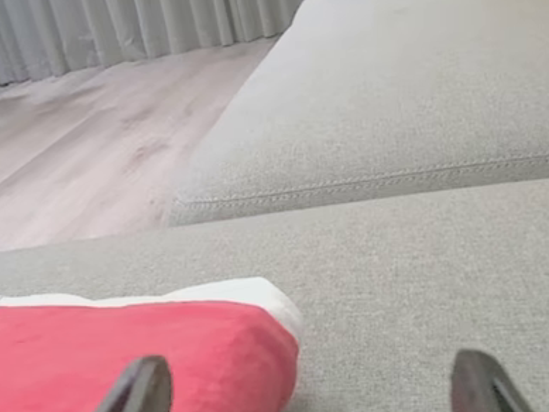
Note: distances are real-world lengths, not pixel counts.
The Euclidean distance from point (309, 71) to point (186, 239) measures 53.4 cm.
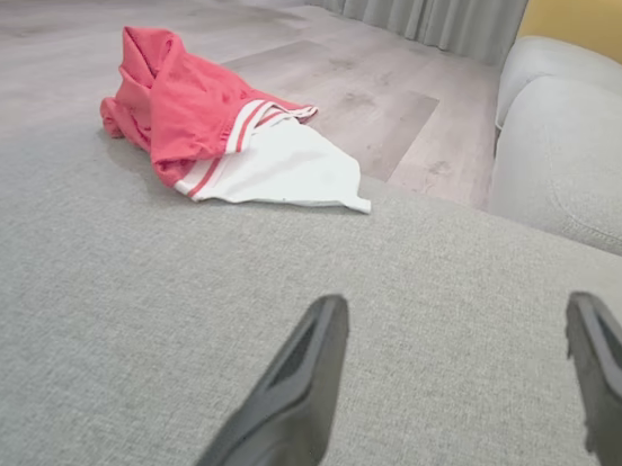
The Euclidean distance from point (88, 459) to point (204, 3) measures 299.7 cm.
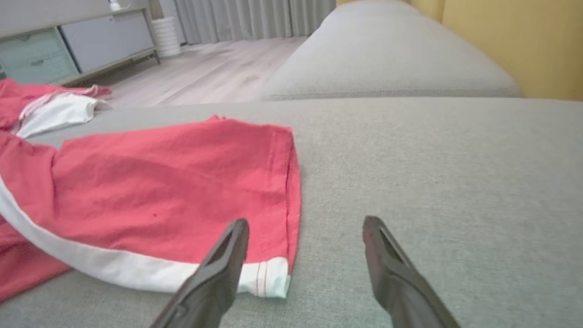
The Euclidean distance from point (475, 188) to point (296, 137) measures 17.4 cm.
